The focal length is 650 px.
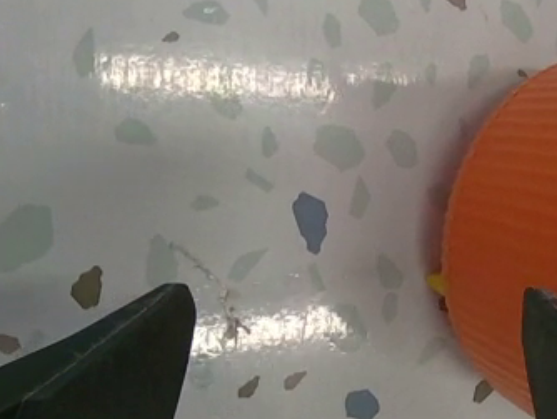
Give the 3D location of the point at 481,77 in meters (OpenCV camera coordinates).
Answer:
(0.080, -0.052, 0.248)

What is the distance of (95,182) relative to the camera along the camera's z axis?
0.201m

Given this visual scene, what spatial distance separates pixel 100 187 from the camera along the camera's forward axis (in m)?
0.201

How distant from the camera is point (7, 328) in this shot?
0.644ft

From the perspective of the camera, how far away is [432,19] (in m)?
0.238

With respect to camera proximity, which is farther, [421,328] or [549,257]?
[421,328]

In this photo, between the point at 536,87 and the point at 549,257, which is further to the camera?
the point at 536,87

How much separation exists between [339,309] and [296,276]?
0.022m

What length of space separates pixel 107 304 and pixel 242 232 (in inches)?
1.81

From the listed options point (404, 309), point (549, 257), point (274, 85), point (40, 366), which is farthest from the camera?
point (404, 309)

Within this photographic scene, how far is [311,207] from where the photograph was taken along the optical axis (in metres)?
0.227

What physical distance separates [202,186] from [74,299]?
50 mm

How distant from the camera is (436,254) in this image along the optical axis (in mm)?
248

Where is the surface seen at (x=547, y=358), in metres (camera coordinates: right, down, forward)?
(0.051, 0.029, 0.119)

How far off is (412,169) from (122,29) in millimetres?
111

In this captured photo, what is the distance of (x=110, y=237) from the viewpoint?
0.204 m

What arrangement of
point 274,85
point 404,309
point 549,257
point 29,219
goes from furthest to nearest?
point 404,309
point 274,85
point 29,219
point 549,257

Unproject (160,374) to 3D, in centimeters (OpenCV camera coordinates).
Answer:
(-2.2, 3.2, 13.2)

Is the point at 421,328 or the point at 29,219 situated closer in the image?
the point at 29,219

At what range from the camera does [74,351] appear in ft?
0.351

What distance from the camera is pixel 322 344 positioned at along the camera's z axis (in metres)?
0.234

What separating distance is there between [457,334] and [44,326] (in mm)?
136

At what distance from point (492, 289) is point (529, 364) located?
0.065 meters
